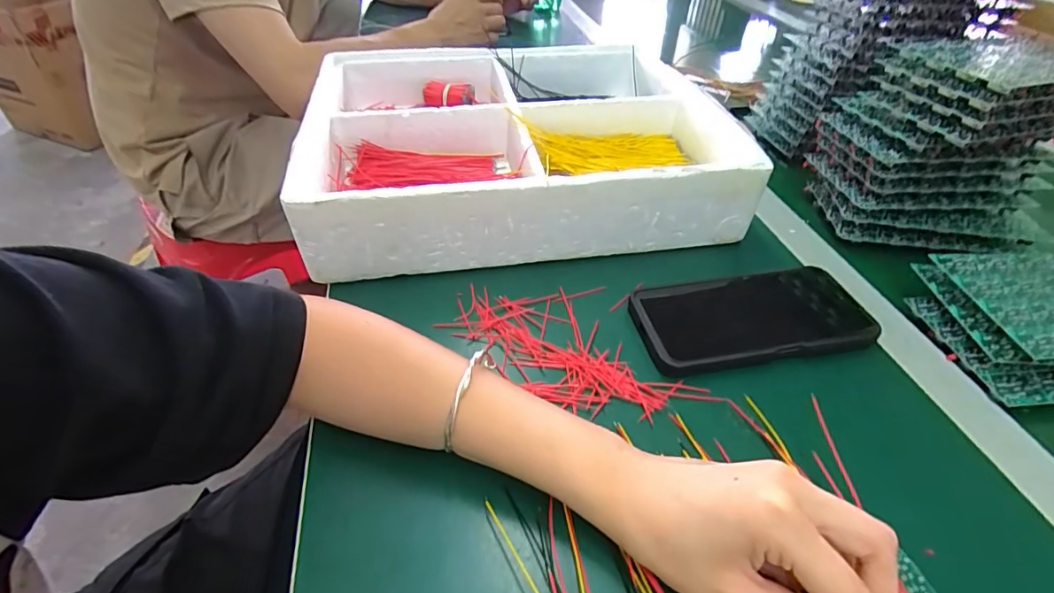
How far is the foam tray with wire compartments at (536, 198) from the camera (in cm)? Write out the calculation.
Edges: (282, 207), (770, 160)
Real size ≈ 49.8 cm
Size in pixels = √((770 - 282)² + (207 - 160)²) = 490 px
Focal length ≈ 500 px
Distance from the camera = focal length · real size / size in pixels = 500 · 49.8 / 490 = 50.8 cm
